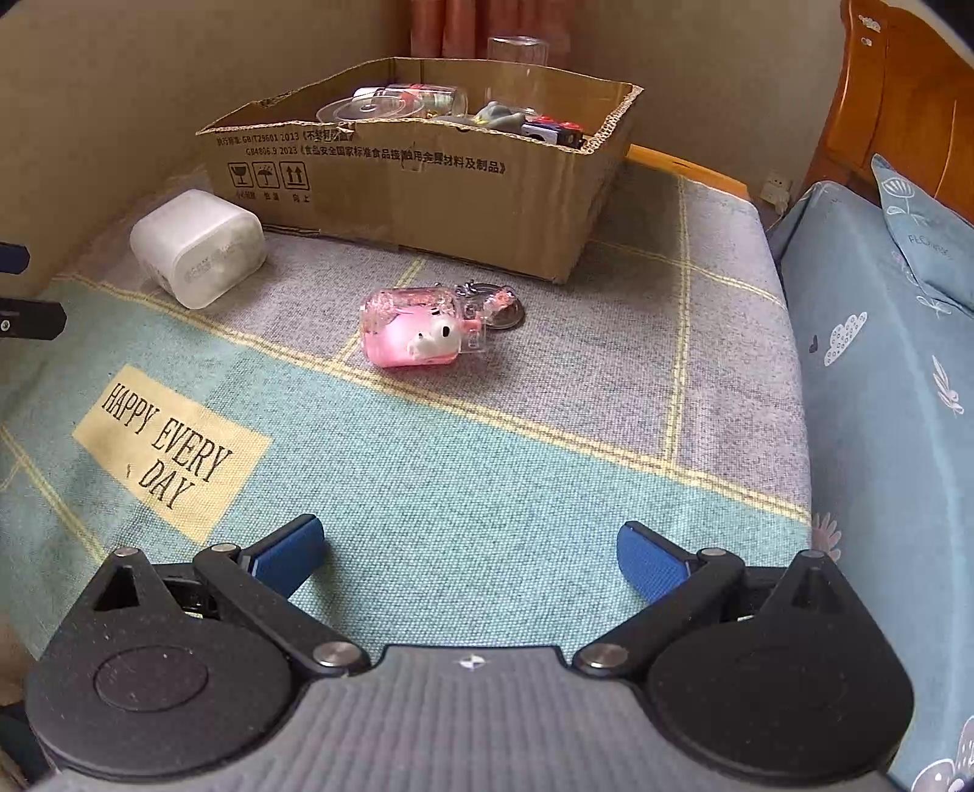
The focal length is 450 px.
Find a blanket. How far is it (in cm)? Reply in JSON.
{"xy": [462, 487], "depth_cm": 16.2}
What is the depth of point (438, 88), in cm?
30.2
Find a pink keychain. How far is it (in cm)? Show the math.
Position in the image: (414, 329)
Endpoints: (439, 285), (444, 363)
Size in pixels = sqrt((444 - 439)**2 + (363 - 285)**2) = 78 px
Actual size ~ 3.2 cm
Depth = focal length * actual size / size in pixels = 450 * 3.2 / 78 = 18.5 cm
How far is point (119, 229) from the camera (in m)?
0.284
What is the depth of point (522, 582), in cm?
14.2
